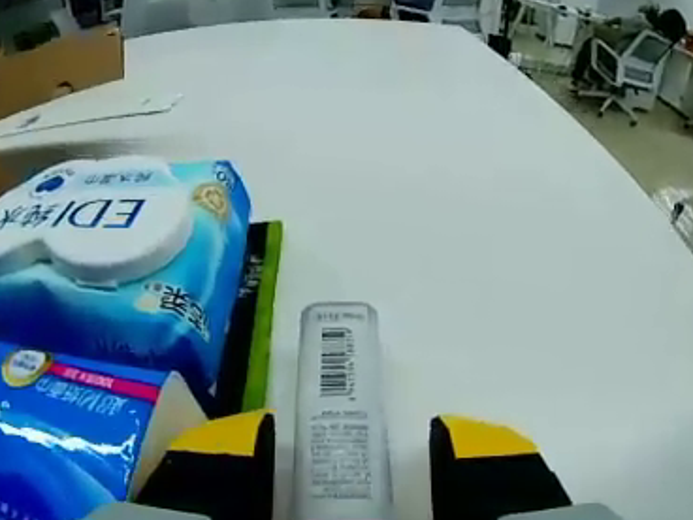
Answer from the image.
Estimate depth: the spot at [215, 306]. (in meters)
0.131 m
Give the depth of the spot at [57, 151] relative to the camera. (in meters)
0.319 m
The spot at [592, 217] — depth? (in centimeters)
23.9 cm
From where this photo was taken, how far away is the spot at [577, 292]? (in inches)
7.4 in
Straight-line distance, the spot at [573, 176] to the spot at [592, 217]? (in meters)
0.059 m
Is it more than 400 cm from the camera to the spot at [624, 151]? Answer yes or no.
no
